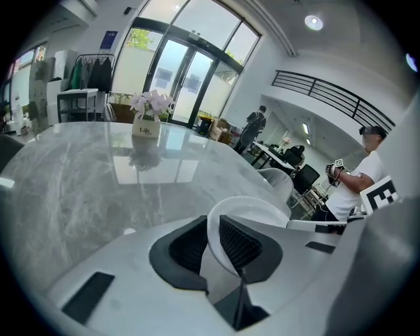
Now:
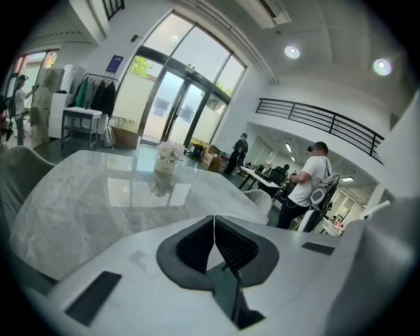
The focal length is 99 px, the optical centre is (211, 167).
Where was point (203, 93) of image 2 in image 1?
[211, 61]
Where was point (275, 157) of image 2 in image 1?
[289, 137]
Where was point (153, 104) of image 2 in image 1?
[155, 75]
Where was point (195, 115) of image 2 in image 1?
[202, 85]
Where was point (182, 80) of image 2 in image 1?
[186, 47]
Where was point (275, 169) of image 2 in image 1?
[291, 149]
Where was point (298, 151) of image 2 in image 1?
[315, 133]
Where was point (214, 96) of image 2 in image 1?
[223, 64]
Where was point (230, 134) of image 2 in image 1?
[241, 107]
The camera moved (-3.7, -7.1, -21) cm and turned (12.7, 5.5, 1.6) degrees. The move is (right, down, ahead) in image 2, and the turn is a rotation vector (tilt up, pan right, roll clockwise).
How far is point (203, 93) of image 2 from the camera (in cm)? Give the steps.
Same point in image 1: (211, 61)
Lens distortion: too large to triangulate
Depth by eye ≈ 284.5 cm
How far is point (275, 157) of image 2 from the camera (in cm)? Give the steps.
Same point in image 1: (289, 137)
Lens distortion: too large to triangulate
Depth by eye ≈ 653.7 cm
